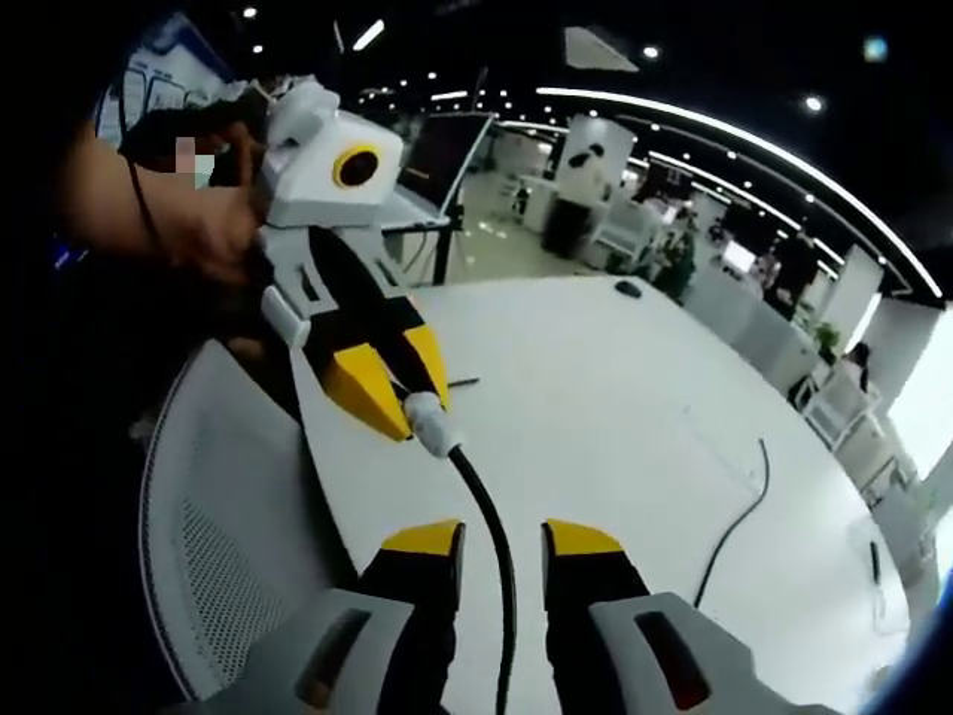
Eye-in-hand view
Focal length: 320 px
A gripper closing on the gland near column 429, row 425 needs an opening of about 0.7 inches.
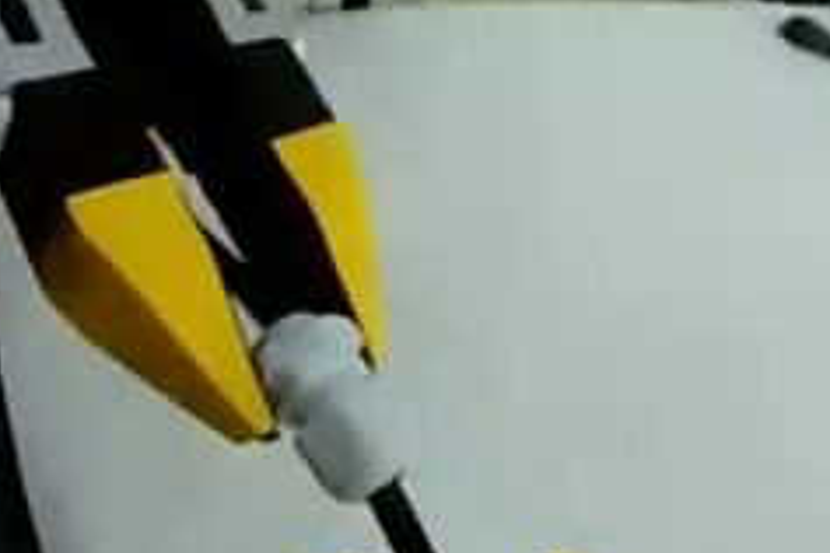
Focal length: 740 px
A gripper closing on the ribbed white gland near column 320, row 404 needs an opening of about 0.7 inches.
